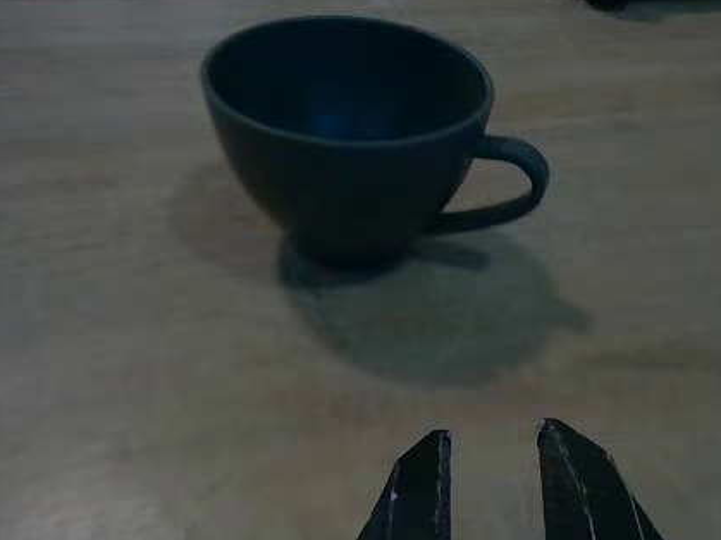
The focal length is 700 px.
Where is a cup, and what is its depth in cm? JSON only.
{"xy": [350, 121], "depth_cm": 27.9}
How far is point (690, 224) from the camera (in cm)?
30.5
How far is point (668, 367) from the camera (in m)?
0.240
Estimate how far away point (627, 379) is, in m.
0.234
